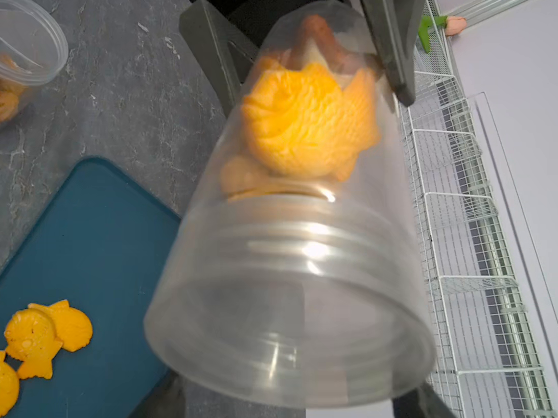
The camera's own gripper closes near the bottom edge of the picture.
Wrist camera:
[INFO] the blue tray at x=92, y=252 offset from the gripper tips along pointing direction (inches): 10.1
[INFO] sideways alignment to the blue tray at x=92, y=252 (inches; positive means left): 8.8
